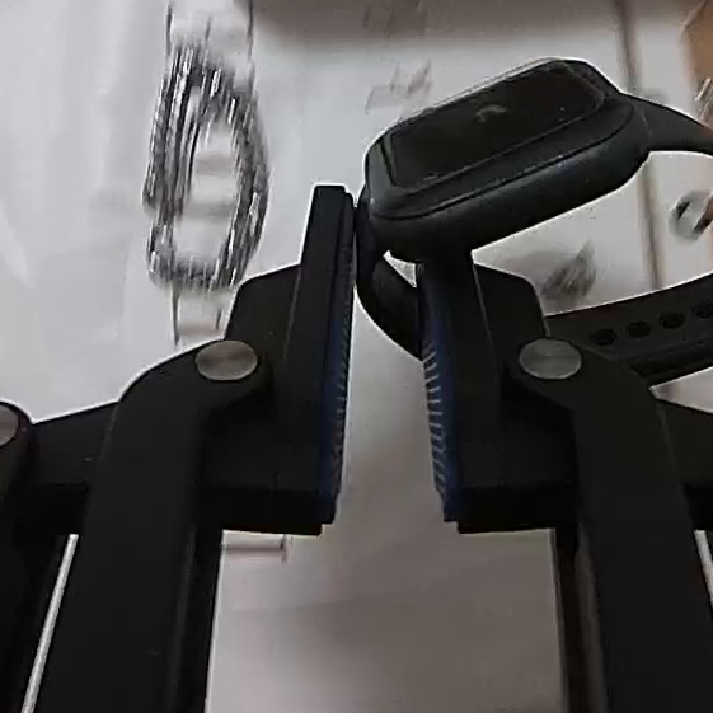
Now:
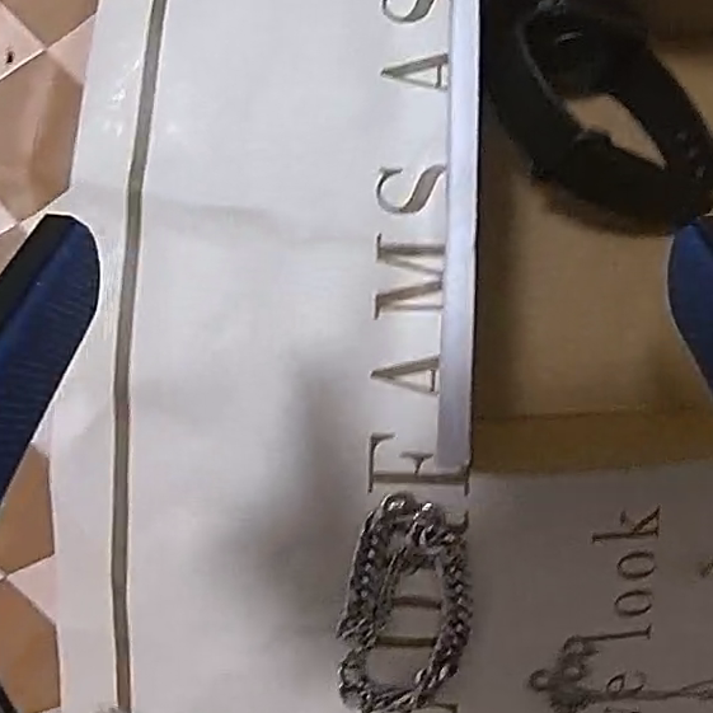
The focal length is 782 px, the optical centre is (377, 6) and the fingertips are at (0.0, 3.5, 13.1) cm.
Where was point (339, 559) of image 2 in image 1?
[141, 120]
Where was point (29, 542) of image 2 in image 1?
out of view
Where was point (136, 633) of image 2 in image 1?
out of view
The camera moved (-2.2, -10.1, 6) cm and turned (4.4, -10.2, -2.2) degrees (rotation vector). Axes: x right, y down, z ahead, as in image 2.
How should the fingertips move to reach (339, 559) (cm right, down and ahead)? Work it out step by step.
Same point in image 1: (141, 120)
Lens distortion: too large to triangulate
Depth ≈ 17.8 cm
Right of the camera ≈ -1.1 cm
Down from the camera ≈ 15.4 cm
From the fingertips = (right, down, depth) − fingertips = (-1.1, 15.4, 17.8) − (0.0, 3.5, 13.1) = (-1.1, 11.9, 4.7) cm
If I closed now, would that point be between the fingertips? no
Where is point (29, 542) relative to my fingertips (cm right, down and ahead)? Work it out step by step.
Same point in image 1: out of view, so can't triangulate
Depth ≈ 18.0 cm
Right of the camera ≈ -10.7 cm
Down from the camera ≈ 16.4 cm
From the fingertips = (right, down, depth) − fingertips = (-10.7, 16.4, 18.0) − (0.0, 3.5, 13.1) = (-10.7, 12.9, 4.9) cm
If I closed now, would that point be between the fingertips? no
